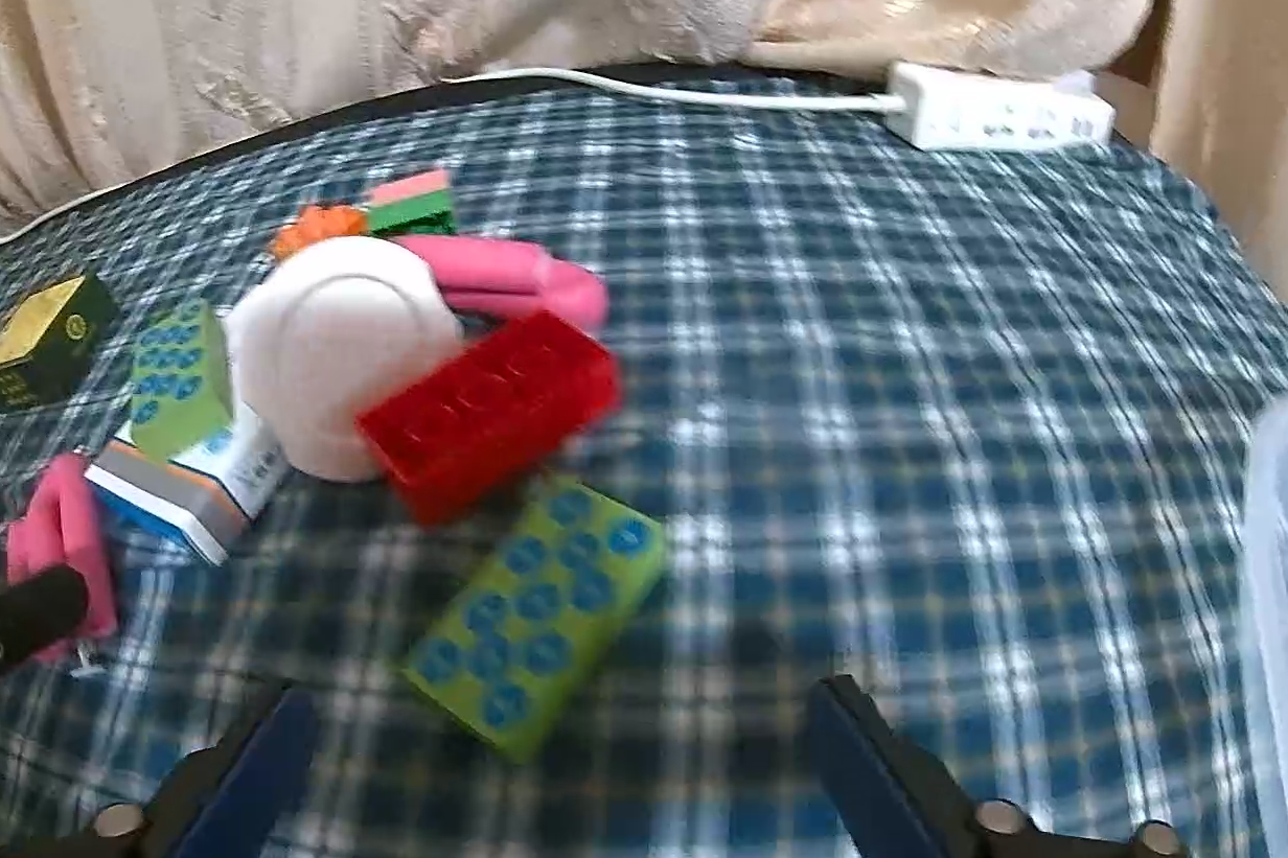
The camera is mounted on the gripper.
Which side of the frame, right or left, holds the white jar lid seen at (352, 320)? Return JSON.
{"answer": "left"}
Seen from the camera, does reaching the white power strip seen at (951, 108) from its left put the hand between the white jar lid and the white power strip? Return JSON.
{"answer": "yes"}
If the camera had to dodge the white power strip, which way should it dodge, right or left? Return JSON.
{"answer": "left"}
